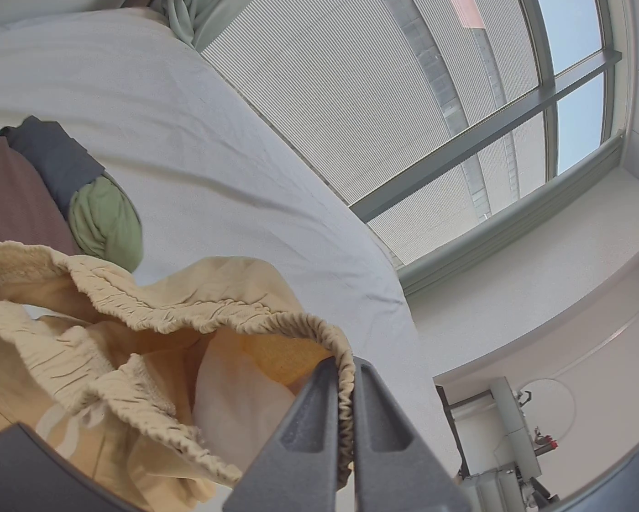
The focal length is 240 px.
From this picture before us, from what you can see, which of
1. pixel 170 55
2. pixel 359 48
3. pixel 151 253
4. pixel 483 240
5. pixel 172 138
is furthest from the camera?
pixel 483 240

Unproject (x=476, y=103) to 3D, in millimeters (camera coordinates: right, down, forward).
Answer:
(948, -925, 1080)

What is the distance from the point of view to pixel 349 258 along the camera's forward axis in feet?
3.210

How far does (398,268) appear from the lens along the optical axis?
196.4cm

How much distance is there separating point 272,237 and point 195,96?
19.85 inches

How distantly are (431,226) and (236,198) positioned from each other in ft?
5.127

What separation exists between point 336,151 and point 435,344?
1775 millimetres

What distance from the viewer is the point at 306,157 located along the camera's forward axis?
1.293 m

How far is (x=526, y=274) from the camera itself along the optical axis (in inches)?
62.46

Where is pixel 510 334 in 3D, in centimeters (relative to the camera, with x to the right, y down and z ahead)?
(152.0, 67.1, 151.8)

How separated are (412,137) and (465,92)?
436 mm

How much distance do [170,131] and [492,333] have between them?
2.305 meters

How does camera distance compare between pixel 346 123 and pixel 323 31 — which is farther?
pixel 346 123

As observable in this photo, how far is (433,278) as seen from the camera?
1.950m

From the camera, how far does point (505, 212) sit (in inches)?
60.23

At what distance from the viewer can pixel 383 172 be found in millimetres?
1424

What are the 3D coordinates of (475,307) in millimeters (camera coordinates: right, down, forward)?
(1337, 472, 1777)

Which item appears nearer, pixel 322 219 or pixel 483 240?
pixel 322 219

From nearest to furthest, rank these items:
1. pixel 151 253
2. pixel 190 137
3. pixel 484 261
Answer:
pixel 151 253 < pixel 190 137 < pixel 484 261

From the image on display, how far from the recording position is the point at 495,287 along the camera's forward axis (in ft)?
5.661

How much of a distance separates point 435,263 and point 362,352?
1472 mm

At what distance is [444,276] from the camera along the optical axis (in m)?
1.939

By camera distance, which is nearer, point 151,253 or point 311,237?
point 151,253
